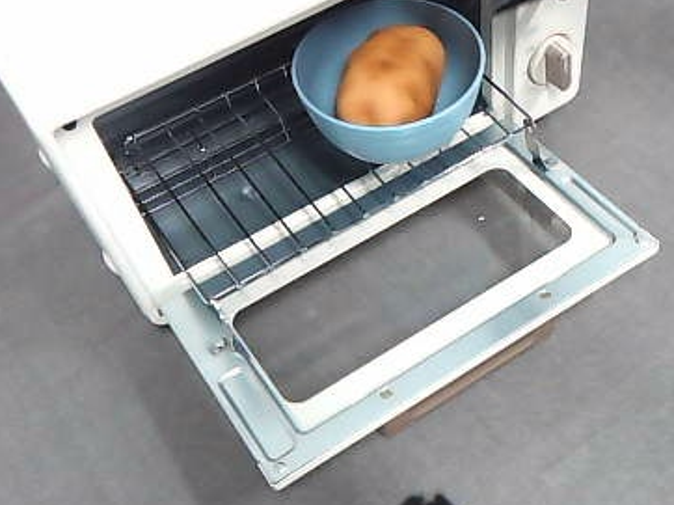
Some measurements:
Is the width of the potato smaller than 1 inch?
No

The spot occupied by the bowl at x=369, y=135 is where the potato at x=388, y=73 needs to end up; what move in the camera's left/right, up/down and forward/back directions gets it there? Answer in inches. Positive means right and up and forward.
-0.4, -1.6, -0.4

